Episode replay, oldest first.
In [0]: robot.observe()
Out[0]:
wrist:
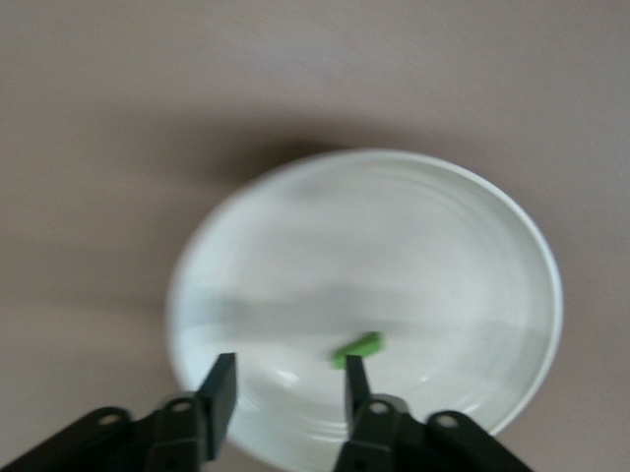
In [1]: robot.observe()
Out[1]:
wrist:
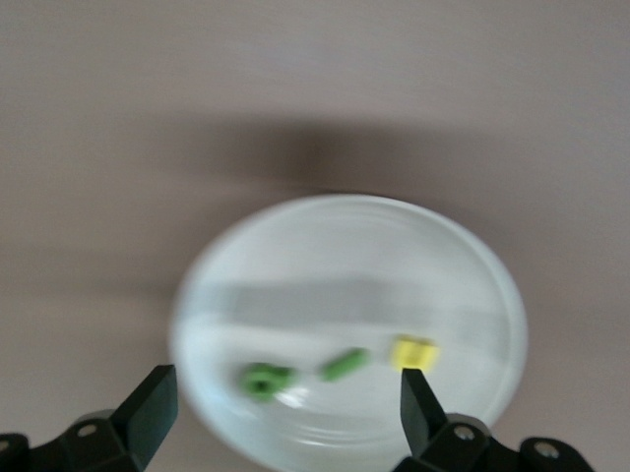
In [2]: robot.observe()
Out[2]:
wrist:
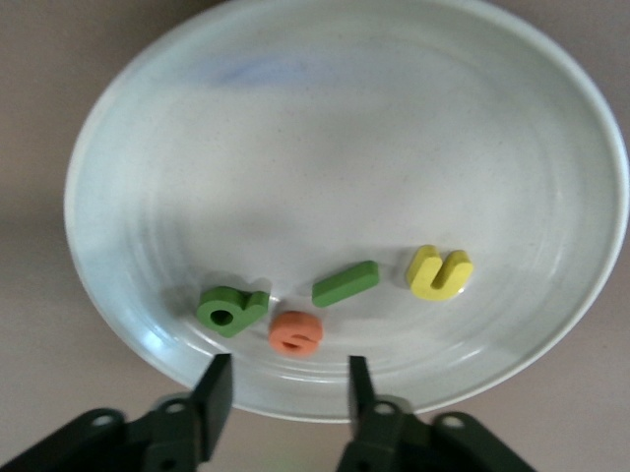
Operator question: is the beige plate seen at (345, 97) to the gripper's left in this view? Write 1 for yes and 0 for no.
0
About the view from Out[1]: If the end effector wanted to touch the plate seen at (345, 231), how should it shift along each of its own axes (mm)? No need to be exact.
27 mm right / 57 mm up / 60 mm forward
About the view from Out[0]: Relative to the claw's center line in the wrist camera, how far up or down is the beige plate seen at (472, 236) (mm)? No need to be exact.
56 mm up
